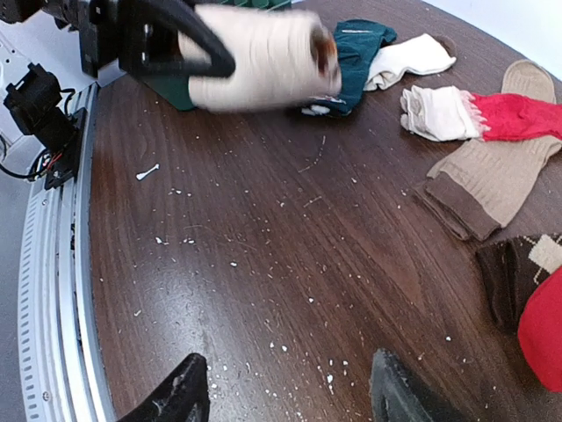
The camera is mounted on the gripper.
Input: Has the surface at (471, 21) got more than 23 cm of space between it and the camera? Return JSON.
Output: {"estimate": true}
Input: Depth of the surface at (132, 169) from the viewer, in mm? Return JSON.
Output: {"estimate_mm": 342}
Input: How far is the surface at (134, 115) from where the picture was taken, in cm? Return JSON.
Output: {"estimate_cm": 41.1}
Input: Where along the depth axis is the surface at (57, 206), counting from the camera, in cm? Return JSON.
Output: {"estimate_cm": 33.7}
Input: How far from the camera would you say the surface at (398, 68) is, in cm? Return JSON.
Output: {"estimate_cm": 33.7}
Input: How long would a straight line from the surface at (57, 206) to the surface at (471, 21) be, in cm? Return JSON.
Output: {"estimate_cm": 77.1}
